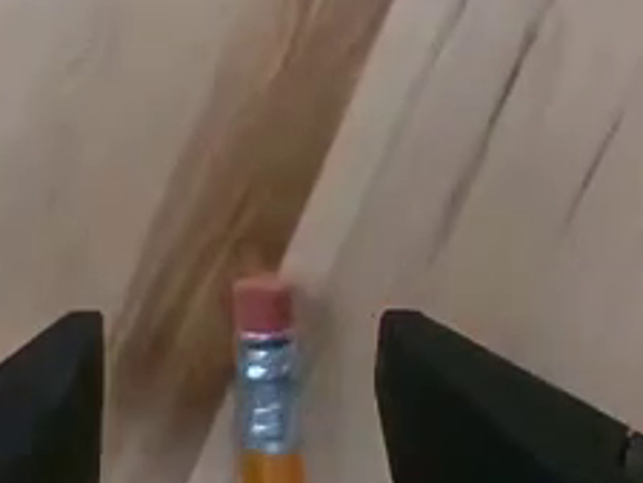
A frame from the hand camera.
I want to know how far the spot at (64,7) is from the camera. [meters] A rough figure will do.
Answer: The camera is 0.10 meters from the spot at (64,7).
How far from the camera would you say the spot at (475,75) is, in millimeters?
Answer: Looks like 114 millimeters.
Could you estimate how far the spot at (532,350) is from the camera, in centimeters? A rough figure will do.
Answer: I'd say 12 centimeters.
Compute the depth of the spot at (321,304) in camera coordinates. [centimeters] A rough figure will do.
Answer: The spot at (321,304) sits about 12 centimeters away.
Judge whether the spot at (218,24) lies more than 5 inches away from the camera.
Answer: No
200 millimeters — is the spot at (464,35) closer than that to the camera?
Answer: Yes
